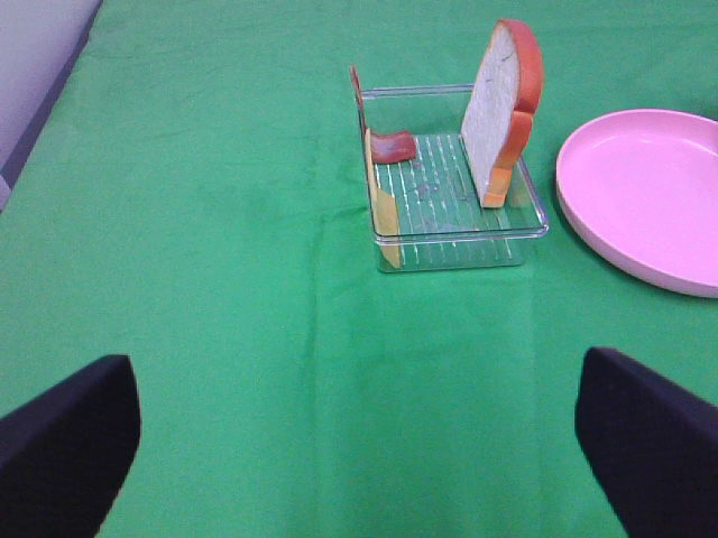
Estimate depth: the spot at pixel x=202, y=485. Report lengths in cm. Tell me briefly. The estimated depth of the spot at pixel x=202, y=485 from the camera is 34.1 cm.
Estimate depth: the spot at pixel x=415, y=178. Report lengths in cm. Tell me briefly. The estimated depth of the spot at pixel x=415, y=178 from the camera is 51.6 cm.
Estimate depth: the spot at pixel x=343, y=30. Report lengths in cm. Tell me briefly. The estimated depth of the spot at pixel x=343, y=30 from the camera is 68.7 cm.
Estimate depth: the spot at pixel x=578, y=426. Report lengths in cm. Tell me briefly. The estimated depth of the spot at pixel x=578, y=426 from the camera is 12.2 cm.
